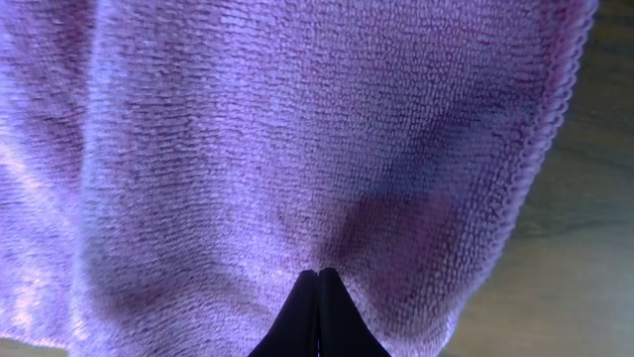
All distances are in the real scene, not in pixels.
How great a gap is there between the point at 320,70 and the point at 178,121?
0.043 m

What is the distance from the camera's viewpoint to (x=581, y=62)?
77mm

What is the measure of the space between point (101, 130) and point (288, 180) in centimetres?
5.6

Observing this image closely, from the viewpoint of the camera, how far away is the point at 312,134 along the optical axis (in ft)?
0.294

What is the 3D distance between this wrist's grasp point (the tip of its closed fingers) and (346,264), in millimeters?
14

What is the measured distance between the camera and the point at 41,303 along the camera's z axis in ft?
0.411

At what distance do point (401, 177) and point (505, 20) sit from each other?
0.046 m

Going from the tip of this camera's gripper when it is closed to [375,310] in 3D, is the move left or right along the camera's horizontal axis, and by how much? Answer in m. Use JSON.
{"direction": "right", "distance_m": 0.019}

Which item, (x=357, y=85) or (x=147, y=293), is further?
(x=147, y=293)

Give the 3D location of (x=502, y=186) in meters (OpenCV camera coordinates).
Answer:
(0.050, 0.003, 0.085)

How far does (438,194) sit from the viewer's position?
0.090 meters

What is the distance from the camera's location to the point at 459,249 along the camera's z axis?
0.296ft

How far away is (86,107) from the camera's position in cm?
9.4

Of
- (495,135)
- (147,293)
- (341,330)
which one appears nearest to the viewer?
(341,330)

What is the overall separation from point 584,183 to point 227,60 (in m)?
0.102

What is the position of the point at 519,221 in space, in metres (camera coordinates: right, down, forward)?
(0.059, 0.013, 0.092)

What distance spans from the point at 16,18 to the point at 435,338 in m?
0.152

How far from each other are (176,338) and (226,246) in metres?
0.043

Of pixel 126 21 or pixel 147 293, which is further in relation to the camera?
pixel 147 293

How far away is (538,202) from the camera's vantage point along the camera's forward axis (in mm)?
90

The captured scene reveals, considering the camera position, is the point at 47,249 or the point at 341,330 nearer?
the point at 341,330

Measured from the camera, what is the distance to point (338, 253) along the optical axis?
10.0 centimetres

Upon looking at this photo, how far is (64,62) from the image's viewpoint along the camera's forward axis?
0.300ft

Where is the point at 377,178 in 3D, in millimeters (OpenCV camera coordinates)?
(18, 0, 93)

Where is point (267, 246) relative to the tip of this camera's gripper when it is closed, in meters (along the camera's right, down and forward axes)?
(-0.015, -0.013, 0.008)

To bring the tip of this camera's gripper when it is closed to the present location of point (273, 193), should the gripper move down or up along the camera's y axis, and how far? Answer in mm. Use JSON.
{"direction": "up", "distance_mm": 30}

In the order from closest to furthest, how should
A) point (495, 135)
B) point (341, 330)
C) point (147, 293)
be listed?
point (341, 330)
point (495, 135)
point (147, 293)
